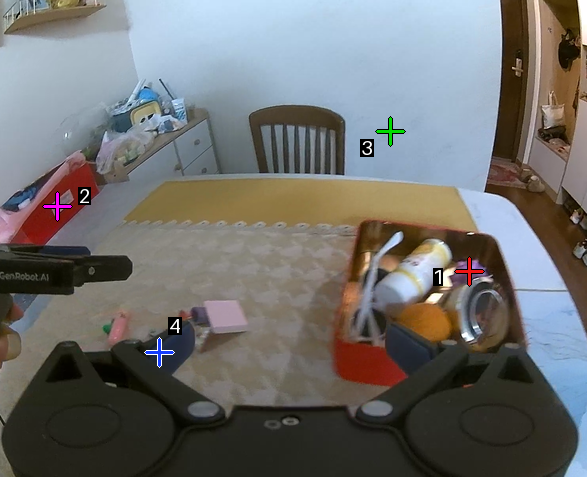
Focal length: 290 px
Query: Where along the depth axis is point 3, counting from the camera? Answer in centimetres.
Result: about 114.3 cm
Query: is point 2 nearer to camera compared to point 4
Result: no
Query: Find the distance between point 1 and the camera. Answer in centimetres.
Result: about 28.3 cm
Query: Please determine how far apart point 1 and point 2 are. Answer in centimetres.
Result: about 87.2 cm
